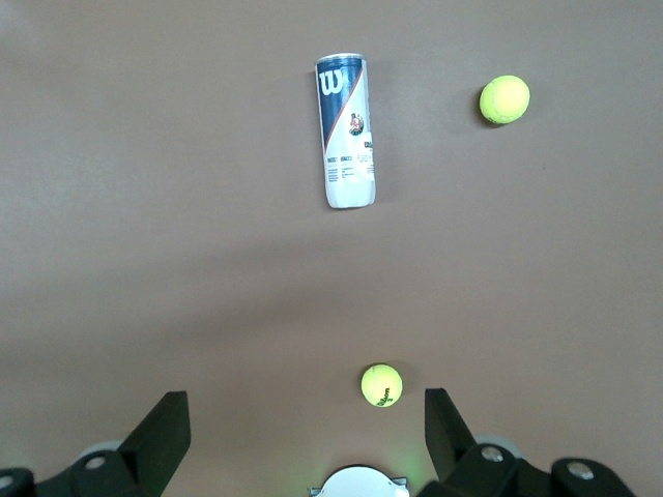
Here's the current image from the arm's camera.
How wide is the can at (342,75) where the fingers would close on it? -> about 69mm
